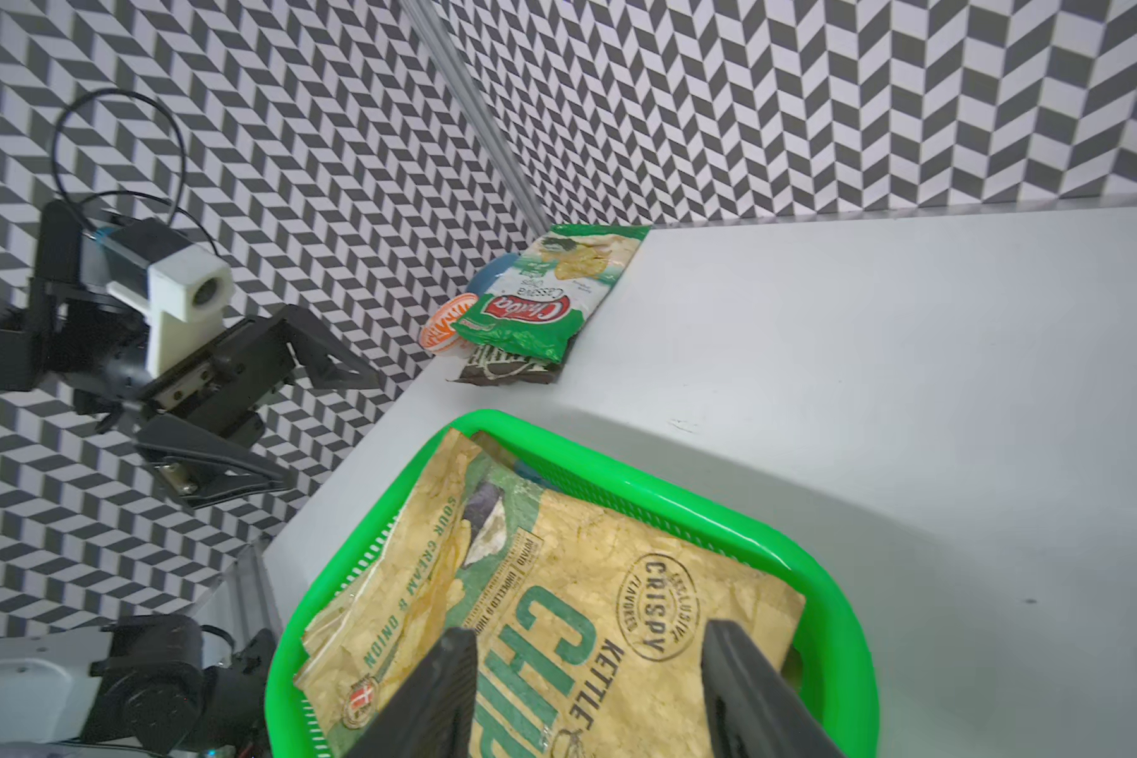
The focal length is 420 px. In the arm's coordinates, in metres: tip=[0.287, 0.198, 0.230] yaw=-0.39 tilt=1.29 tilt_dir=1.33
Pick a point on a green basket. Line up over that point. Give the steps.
Green basket: at (831, 645)
Where the gripper would land: (697, 736)
Offset right in the picture: about 0.060 m
Offset up in the picture: about 0.027 m
Picture right, in the arm's axes = (cos(yaw), sin(yaw)) = (cos(-0.39), sin(-0.39)) = (0.925, -0.380)
Picture up, in the arm's axes = (-sin(yaw), cos(yaw)) = (0.380, 0.925)
Move = offset right * picture right + offset up * picture up = 0.060 * (0.925, -0.380) + 0.027 * (0.380, 0.925) = (0.066, 0.002) m
Goal = tip + move = (0.287, 0.198) + (0.066, 0.002) = (0.353, 0.200) m
Length of the move = sqrt(0.066^2 + 0.002^2) = 0.066 m
Lined up already (within 0.02 m)? 0.066 >= 0.02, so no
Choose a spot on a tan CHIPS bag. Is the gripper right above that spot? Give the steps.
Tan CHIPS bag: at (587, 598)
Where the gripper would land: (697, 736)
Offset right in the picture: about -0.046 m
Offset up in the picture: about 0.060 m
Picture right, in the arm's axes = (cos(yaw), sin(yaw)) = (cos(-0.39), sin(-0.39)) = (0.925, -0.380)
Picture up, in the arm's axes = (-sin(yaw), cos(yaw)) = (0.380, 0.925)
Move = offset right * picture right + offset up * picture up = -0.046 * (0.925, -0.380) + 0.060 * (0.380, 0.925) = (-0.020, 0.073) m
Goal = tip + move = (0.287, 0.198) + (-0.020, 0.073) = (0.267, 0.271) m
Length of the move = sqrt((-0.020)^2 + 0.073^2) = 0.076 m
Lined up (within 0.02 m)? 0.076 >= 0.02, so no
